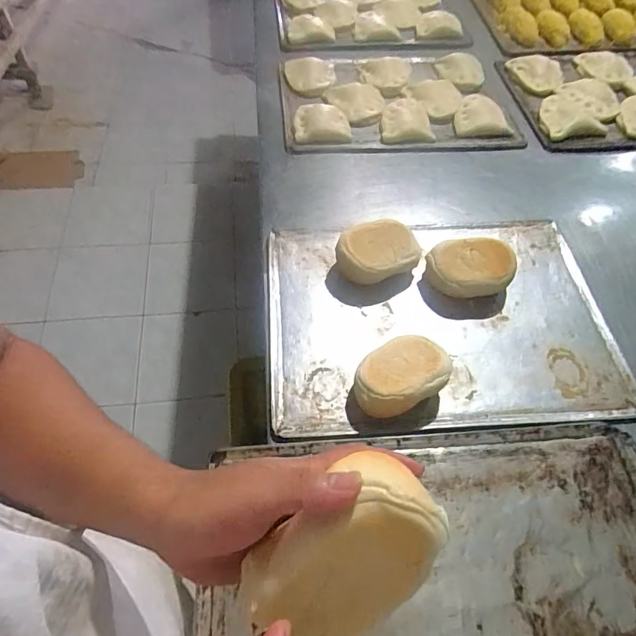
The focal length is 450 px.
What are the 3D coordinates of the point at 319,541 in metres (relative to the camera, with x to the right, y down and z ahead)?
(0.001, 0.114, 0.228)

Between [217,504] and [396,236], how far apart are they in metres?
0.476

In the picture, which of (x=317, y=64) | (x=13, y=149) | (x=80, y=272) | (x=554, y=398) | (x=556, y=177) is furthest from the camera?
(x=13, y=149)

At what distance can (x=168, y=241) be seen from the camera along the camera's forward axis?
1.616 meters

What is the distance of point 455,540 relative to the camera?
42.8cm

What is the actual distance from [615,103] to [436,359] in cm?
78.0

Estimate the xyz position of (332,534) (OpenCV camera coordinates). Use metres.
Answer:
(0.008, 0.111, 0.228)

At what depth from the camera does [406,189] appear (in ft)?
2.462

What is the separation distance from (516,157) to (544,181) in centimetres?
8.3

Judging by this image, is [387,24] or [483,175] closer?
[483,175]

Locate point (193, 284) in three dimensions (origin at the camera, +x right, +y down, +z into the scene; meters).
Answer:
(-0.424, -0.116, 1.522)

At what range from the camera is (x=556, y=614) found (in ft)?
1.316

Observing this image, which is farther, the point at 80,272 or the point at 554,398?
the point at 80,272

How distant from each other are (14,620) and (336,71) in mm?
1038

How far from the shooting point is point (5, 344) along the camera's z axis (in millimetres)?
341

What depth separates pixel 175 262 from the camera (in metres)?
1.581

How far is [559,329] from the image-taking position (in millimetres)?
603

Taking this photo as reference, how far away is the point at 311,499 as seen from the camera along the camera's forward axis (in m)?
0.221

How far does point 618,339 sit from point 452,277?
0.785 ft

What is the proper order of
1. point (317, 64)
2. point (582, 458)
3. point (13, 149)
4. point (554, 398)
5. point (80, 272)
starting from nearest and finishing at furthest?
point (582, 458)
point (554, 398)
point (317, 64)
point (80, 272)
point (13, 149)

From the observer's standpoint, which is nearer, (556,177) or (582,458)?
(582,458)

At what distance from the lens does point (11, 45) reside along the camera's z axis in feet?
6.830

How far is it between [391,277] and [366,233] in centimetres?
7.1
